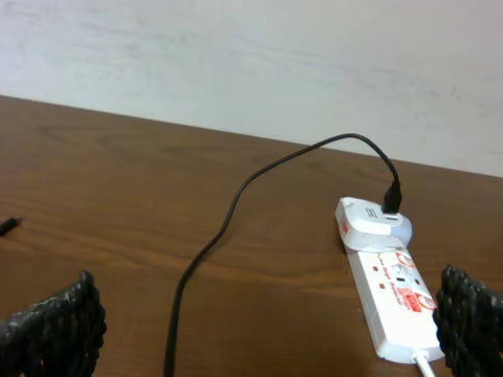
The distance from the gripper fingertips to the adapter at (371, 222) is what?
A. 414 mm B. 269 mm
B.
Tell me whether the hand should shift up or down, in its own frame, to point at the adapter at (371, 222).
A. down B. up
A.
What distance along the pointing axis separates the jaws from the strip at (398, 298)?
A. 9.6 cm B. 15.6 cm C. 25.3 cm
B.
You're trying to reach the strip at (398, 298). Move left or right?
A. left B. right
B.
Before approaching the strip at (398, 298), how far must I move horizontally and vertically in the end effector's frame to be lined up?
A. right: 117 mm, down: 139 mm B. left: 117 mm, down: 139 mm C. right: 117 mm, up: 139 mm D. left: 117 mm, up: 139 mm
A.
